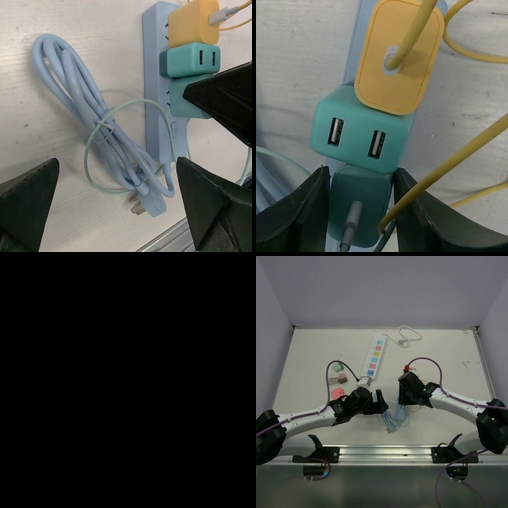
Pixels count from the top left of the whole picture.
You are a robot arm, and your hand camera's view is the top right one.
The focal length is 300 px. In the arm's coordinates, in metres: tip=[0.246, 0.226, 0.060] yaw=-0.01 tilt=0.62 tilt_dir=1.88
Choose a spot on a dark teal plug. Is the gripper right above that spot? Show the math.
Dark teal plug: pixel (360, 189)
Going straight down, the gripper lands at: (361, 175)
Error right in the picture ≈ 0.004 m
Error up in the picture ≈ 0.001 m
Picture right, in the arm's axes = (cos(yaw), sin(yaw)) = (cos(-0.01), sin(-0.01)) = (1.000, -0.010)
Picture up, in the arm's axes = (-sin(yaw), cos(yaw)) = (0.010, 1.000)
Move = error right × picture right + error up × picture up = 0.004 × (1.000, -0.010) + 0.001 × (0.010, 1.000) = (0.004, 0.001) m
New position = tip + move = (0.246, 0.226) + (0.004, 0.001) = (0.250, 0.227) m
Distance to move = √(0.004² + 0.001²) = 0.004 m
Lined up (within 0.02 m)? 0.004 < 0.02, so yes
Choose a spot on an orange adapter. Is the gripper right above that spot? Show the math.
Orange adapter: pixel (392, 92)
Going straight down, the gripper lands at: (361, 175)
Error right in the picture ≈ 0.018 m
Error up in the picture ≈ 0.045 m
Picture right, in the arm's axes = (cos(yaw), sin(yaw)) = (cos(-0.01), sin(-0.01)) = (1.000, -0.010)
Picture up, in the arm's axes = (-sin(yaw), cos(yaw)) = (0.010, 1.000)
Move = error right × picture right + error up × picture up = 0.018 × (1.000, -0.010) + 0.045 × (0.010, 1.000) = (0.018, 0.045) m
New position = tip + move = (0.246, 0.226) + (0.018, 0.045) = (0.264, 0.271) m
Distance to move = √(0.018² + 0.045²) = 0.048 m
Lined up (within 0.02 m)? 0.048 ≥ 0.02, so no
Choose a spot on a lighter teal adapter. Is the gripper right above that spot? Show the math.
Lighter teal adapter: pixel (360, 135)
Going straight down, the gripper lands at: (361, 175)
Error right in the picture ≈ 0.005 m
Error up in the picture ≈ 0.027 m
Picture right, in the arm's axes = (cos(yaw), sin(yaw)) = (cos(-0.01), sin(-0.01)) = (1.000, -0.010)
Picture up, in the arm's axes = (-sin(yaw), cos(yaw)) = (0.010, 1.000)
Move = error right × picture right + error up × picture up = 0.005 × (1.000, -0.010) + 0.027 × (0.010, 1.000) = (0.005, 0.027) m
New position = tip + move = (0.246, 0.226) + (0.005, 0.027) = (0.251, 0.253) m
Distance to move = √(0.005² + 0.027²) = 0.027 m
Lined up (within 0.02 m)? 0.027 ≥ 0.02, so no
